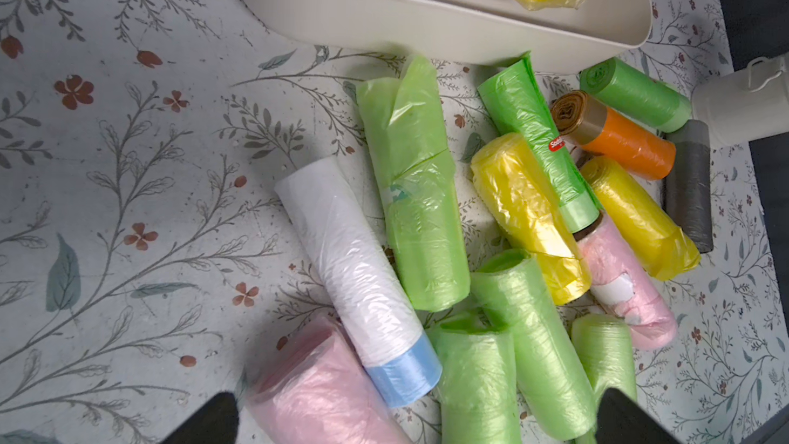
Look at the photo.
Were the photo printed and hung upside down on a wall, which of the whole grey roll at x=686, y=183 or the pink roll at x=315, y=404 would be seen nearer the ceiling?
The pink roll
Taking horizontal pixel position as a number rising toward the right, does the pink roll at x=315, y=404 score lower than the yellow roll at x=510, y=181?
Yes
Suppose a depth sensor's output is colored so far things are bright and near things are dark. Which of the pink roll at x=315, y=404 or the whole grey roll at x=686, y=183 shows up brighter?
The whole grey roll
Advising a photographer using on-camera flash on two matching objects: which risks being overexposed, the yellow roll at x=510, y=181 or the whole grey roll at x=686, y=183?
The yellow roll
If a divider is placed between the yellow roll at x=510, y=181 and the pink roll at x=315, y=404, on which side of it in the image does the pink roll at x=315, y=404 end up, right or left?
Left
